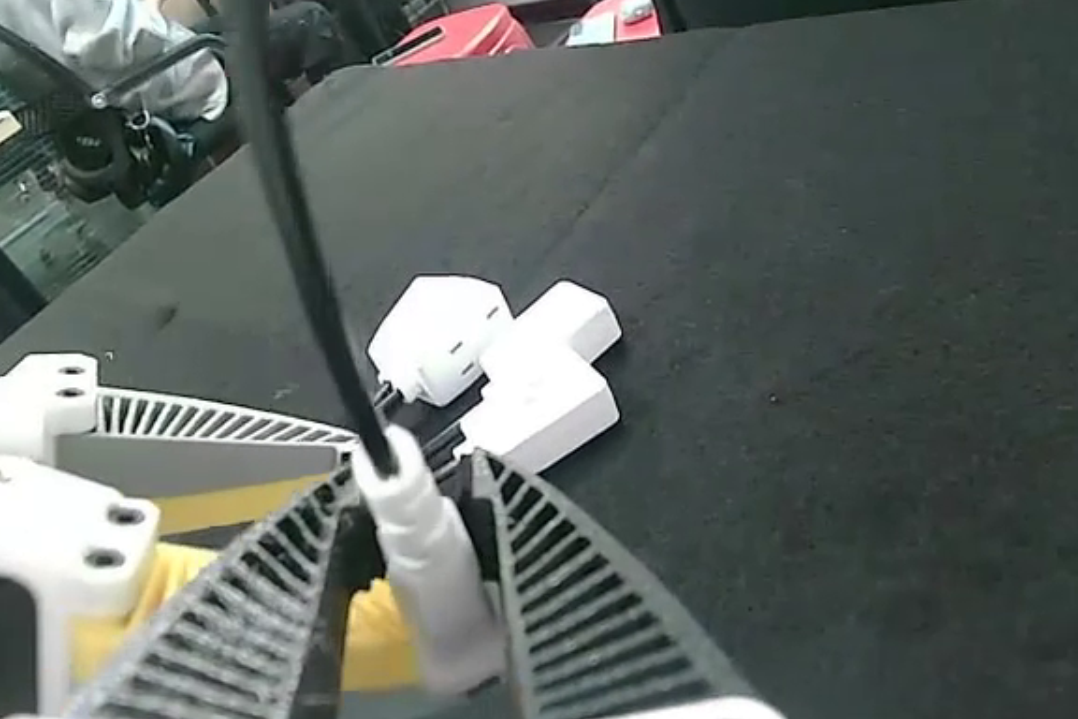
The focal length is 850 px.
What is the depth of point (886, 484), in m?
0.223
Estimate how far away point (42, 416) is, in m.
0.168
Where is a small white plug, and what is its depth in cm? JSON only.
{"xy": [435, 579], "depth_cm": 11.2}
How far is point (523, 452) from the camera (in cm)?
27.7
